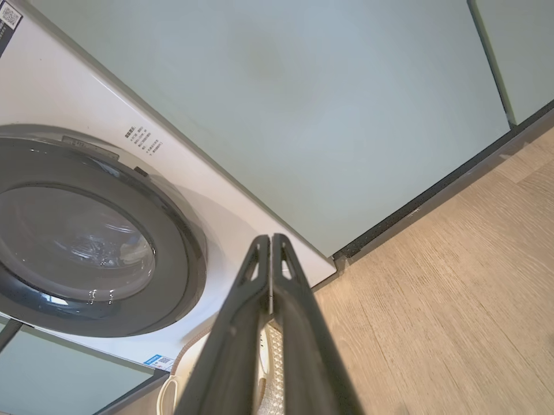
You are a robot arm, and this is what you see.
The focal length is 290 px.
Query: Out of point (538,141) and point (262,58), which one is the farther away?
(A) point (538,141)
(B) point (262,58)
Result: A
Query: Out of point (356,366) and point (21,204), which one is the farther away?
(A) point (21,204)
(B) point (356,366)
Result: B
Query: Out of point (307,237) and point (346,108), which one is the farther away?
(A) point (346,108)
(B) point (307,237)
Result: B
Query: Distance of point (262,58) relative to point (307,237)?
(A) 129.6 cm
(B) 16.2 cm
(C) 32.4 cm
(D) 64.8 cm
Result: C
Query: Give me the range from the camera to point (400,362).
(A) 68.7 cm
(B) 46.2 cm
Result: B
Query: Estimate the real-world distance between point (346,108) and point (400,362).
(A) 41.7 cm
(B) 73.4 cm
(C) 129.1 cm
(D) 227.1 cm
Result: A
